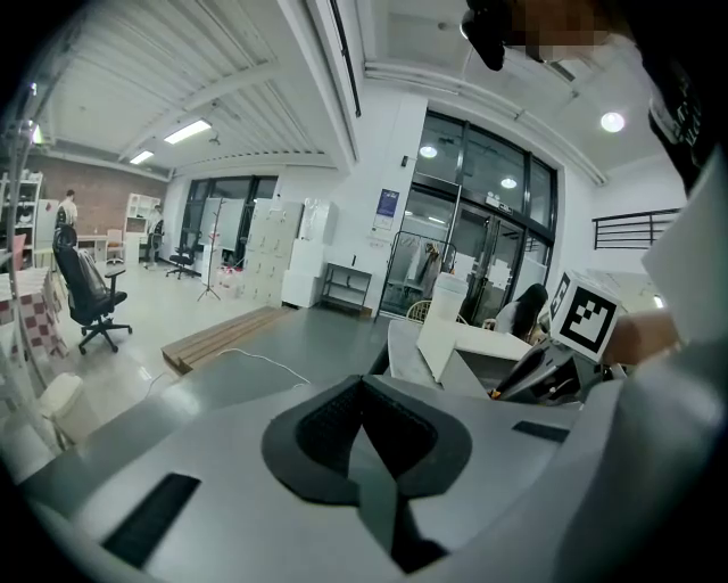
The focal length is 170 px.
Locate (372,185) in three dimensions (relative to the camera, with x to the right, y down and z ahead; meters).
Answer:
(0.221, -1.761, 2.542)

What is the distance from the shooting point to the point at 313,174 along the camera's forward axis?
260.2 cm

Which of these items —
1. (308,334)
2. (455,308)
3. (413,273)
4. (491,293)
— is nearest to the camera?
(455,308)

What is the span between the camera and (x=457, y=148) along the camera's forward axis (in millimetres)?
2480

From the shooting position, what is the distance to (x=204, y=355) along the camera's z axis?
1121 mm

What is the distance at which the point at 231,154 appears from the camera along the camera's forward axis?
8.221 feet

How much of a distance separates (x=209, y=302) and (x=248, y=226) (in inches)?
72.64

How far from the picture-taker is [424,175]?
256.9cm

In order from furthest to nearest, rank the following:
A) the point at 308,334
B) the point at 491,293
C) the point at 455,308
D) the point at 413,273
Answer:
the point at 491,293 → the point at 413,273 → the point at 308,334 → the point at 455,308

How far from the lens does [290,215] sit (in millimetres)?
2384

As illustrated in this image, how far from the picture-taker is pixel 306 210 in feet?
7.900

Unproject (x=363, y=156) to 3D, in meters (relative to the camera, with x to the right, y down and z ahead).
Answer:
(0.075, -2.307, 2.470)

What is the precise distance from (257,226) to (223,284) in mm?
1248

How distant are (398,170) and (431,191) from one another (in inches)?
27.83

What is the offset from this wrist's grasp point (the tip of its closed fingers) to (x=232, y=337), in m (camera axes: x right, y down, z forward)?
(-1.281, 0.402, 1.369)

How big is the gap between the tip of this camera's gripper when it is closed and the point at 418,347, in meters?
0.293

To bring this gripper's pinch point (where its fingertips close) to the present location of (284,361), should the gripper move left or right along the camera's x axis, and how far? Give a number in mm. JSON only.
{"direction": "left", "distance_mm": 592}

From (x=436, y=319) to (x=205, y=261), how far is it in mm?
4075

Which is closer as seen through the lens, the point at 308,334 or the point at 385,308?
the point at 308,334

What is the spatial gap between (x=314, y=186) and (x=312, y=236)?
3.291ft

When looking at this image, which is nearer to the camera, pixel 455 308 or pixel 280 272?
pixel 455 308

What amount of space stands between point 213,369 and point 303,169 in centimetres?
321.1

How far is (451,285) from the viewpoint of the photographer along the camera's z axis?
1.331ft

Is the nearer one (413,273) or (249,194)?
(413,273)

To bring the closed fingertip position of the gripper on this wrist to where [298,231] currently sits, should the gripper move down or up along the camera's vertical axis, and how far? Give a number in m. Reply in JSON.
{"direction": "up", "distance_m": 0.990}

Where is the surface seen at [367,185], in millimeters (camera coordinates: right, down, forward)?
(147, -1764, 2550)

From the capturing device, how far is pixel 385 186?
252.4 cm
